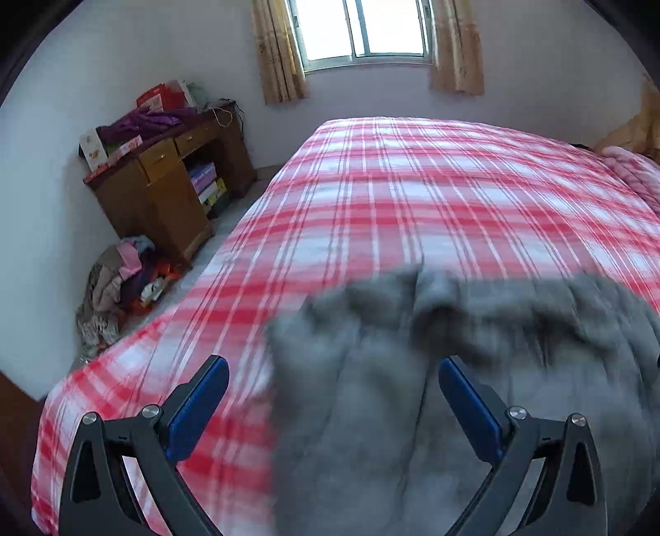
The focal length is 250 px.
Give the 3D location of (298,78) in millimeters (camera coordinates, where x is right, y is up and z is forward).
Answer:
(-221, 1411, 1306)

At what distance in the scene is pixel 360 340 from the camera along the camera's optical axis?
19.3 cm

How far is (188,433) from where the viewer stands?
0.219 ft

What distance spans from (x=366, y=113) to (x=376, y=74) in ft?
1.06

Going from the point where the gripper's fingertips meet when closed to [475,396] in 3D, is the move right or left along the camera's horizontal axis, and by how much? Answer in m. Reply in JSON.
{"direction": "right", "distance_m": 0.054}

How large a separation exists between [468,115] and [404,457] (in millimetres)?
2021

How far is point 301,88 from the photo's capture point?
1.36 meters

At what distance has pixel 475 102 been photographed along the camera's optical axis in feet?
4.07

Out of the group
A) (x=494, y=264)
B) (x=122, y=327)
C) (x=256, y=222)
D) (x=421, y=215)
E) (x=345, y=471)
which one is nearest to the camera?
(x=345, y=471)

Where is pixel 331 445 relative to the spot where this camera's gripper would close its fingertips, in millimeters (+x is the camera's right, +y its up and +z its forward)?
(1, -66, 6)

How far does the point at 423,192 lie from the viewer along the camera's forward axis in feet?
1.35

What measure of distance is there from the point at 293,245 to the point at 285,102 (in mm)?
1752

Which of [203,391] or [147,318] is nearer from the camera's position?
[203,391]

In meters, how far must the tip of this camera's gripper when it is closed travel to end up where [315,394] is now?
0.05

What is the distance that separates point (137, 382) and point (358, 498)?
281 millimetres

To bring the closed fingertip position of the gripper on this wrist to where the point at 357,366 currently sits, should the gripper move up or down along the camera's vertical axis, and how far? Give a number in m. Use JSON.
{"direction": "down", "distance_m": 0.024}

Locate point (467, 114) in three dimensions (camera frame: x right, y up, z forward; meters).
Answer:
(0.978, 1.224, 1.327)

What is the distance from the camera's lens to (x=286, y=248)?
1.138 ft

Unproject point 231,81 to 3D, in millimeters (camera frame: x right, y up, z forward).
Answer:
(-765, 1556, 1365)

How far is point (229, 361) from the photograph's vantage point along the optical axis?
0.775ft

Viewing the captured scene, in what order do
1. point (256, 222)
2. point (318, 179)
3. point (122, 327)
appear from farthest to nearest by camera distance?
point (122, 327)
point (318, 179)
point (256, 222)

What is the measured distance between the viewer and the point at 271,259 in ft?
1.10

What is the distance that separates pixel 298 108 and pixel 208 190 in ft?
2.90

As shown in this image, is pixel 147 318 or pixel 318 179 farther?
pixel 147 318

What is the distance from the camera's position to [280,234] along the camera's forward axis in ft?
1.23

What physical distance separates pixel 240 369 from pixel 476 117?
203.7 cm
